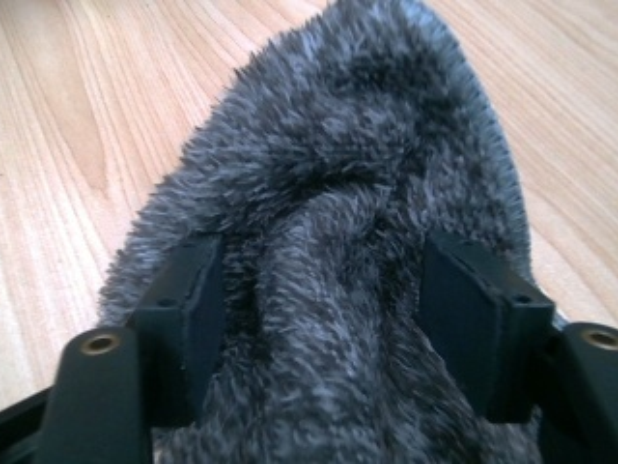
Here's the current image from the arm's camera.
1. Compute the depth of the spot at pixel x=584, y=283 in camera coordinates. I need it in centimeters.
14.3 centimeters
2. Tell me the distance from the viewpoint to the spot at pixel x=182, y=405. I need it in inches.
2.5 inches
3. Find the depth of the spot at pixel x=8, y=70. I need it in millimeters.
168 millimeters
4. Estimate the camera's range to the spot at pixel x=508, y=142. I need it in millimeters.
167 millimeters
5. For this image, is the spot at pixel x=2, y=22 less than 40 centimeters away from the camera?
Yes
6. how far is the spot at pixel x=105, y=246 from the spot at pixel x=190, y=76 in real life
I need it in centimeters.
8.0 centimeters
